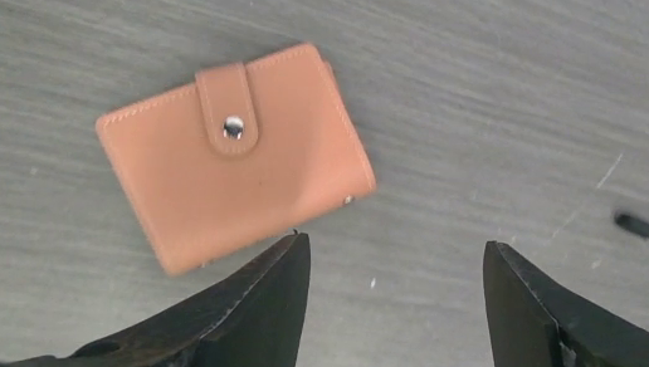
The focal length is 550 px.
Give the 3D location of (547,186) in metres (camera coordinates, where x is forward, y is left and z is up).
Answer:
(0.314, -0.135, -0.002)

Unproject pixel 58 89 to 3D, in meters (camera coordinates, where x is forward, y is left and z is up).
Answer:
(0.261, 0.117, 0.042)

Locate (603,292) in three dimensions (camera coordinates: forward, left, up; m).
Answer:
(0.321, -0.176, -0.069)

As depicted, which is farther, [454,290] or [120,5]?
[454,290]

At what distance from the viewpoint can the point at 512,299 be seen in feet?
0.332

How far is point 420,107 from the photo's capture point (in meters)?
0.297

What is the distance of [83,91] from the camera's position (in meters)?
0.263

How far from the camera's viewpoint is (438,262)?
29.8 centimetres

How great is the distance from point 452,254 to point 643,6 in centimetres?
21.1

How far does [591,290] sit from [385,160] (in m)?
0.158

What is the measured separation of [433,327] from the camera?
0.296 m

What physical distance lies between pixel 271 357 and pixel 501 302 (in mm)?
49

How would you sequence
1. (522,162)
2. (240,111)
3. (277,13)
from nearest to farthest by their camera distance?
(240,111) < (277,13) < (522,162)

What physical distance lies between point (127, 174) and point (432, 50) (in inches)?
6.62

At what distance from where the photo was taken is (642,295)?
327 mm

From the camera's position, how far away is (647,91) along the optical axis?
0.331m

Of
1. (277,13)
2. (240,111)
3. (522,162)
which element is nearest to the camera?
(240,111)

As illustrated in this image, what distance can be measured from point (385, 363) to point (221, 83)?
0.545 ft

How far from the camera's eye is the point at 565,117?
1.040 ft

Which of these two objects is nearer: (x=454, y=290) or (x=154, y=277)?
(x=154, y=277)

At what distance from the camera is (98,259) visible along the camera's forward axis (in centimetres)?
26.3

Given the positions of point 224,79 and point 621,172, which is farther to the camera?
point 621,172

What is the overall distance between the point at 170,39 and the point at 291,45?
2.25 inches
